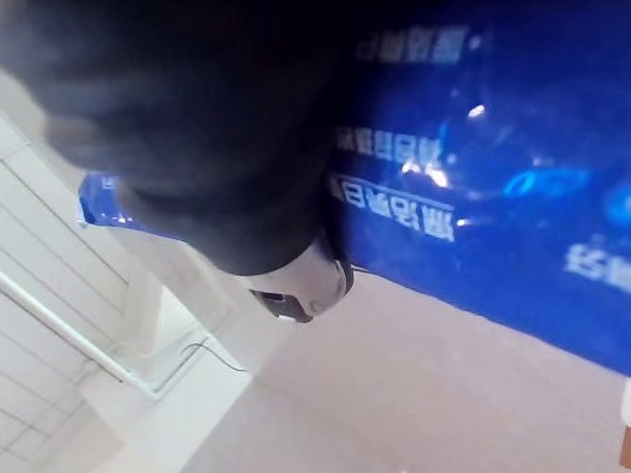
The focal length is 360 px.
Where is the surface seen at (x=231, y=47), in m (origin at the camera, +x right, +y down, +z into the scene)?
(-0.011, -0.026, 0.050)

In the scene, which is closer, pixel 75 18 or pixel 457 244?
pixel 75 18

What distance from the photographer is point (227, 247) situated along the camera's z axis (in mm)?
73

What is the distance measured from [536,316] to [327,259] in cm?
4.3

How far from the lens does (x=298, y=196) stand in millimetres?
69

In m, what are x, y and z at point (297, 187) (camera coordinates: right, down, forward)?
(-0.003, -0.009, 0.067)

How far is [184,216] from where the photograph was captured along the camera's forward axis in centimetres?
6.8

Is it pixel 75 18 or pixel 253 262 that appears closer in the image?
pixel 75 18

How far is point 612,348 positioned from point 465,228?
3.2 cm

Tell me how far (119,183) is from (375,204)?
0.160ft

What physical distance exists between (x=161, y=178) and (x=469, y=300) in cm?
6.3

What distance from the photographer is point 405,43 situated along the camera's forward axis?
0.06 m

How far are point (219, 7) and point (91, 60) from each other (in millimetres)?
18

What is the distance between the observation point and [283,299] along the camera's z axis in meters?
0.08

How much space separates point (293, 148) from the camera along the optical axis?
6.1cm

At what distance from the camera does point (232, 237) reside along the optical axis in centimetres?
7.0

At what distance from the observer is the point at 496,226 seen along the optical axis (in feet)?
0.20

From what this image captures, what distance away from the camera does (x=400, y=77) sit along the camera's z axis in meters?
0.06

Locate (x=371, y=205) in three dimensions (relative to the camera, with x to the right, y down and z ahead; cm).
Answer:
(1.2, -0.6, 7.6)
